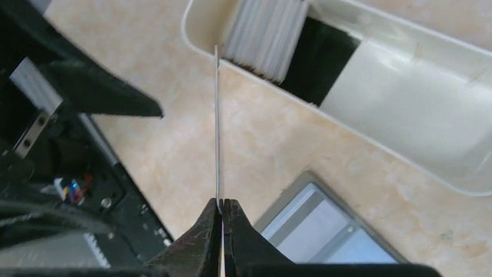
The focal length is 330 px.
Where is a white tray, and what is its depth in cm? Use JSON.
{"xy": [454, 106], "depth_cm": 32.2}
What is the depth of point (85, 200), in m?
0.522
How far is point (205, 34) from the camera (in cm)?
38.5
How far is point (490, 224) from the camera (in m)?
0.310
